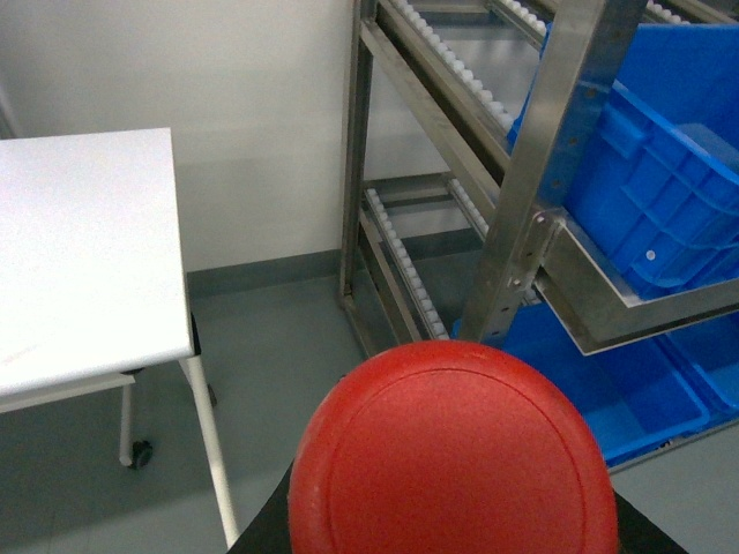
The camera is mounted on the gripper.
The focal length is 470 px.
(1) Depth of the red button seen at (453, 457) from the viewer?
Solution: 65 millimeters.
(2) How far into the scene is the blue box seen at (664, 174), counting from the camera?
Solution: 450 millimeters.
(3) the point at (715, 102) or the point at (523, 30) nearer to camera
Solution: The point at (715, 102).
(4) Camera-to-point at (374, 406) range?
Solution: 68 millimeters.
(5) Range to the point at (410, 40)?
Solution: 827 millimeters.
